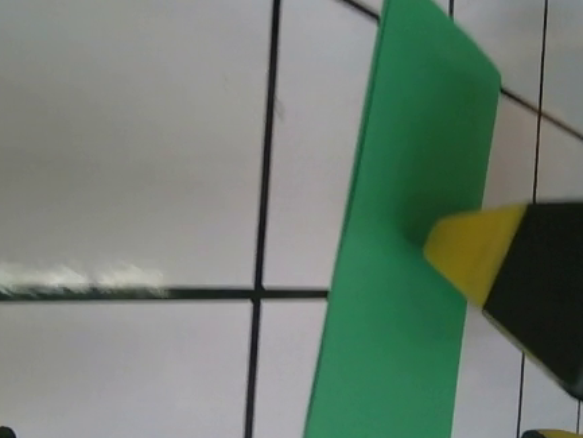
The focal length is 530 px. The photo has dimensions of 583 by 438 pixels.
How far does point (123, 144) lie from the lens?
0.128m

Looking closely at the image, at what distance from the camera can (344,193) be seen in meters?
0.186

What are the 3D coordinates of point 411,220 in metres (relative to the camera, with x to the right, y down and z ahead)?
(0.047, 0.001, 0.215)

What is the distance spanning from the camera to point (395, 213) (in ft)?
0.681

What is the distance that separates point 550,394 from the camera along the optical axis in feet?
1.067

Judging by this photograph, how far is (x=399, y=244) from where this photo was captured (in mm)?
210

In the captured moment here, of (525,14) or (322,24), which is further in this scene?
(525,14)

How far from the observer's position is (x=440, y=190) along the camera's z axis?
0.756 ft

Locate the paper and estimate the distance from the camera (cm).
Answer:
(405, 297), 21.3 cm

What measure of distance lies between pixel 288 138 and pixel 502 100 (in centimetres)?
15.3

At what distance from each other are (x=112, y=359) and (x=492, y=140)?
21.1 cm

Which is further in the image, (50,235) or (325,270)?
(325,270)

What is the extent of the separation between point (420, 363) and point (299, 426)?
0.072 m

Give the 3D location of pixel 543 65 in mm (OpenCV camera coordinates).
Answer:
(139, -84, 308)

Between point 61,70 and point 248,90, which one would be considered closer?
point 61,70

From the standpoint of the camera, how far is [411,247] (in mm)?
215

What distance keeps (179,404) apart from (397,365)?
0.334 feet

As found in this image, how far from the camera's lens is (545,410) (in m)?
0.321
